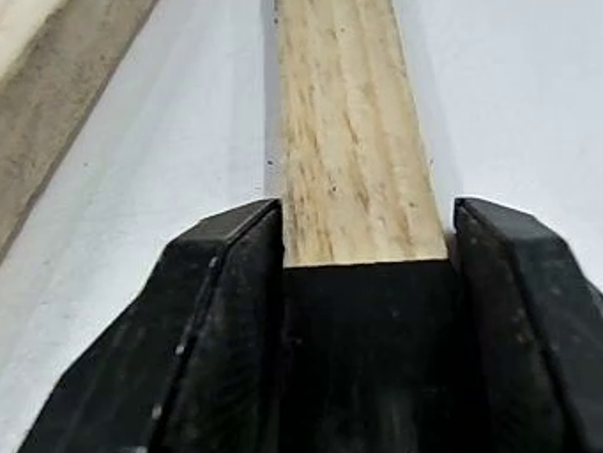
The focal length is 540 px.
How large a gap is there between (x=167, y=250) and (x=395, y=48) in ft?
0.224

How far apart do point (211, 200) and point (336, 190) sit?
0.084ft

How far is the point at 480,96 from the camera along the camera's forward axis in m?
0.112

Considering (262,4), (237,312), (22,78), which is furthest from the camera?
(262,4)

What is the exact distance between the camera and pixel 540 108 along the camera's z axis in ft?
0.360

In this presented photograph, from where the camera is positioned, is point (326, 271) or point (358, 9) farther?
point (358, 9)

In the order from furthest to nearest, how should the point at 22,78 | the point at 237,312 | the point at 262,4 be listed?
the point at 262,4
the point at 22,78
the point at 237,312

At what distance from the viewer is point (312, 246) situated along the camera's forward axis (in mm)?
92

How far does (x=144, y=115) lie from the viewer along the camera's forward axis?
0.393 ft

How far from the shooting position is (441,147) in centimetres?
10.8

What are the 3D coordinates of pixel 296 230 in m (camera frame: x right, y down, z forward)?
(-0.001, 0.001, 0.094)

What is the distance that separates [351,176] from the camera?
0.099 m

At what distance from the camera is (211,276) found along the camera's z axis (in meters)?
0.070

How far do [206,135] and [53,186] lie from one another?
3.0 centimetres

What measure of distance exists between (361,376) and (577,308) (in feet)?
0.113

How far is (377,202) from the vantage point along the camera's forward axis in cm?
9.5

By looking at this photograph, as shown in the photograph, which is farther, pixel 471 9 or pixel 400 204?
pixel 471 9

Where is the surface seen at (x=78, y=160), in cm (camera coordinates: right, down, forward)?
(-4.4, -1.4, 11.5)

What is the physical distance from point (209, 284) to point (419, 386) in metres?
0.035

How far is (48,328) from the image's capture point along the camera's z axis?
9.8 cm

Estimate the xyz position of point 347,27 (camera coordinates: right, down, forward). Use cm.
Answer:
(1.0, -4.5, 11.8)

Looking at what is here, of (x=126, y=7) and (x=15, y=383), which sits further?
(x=126, y=7)
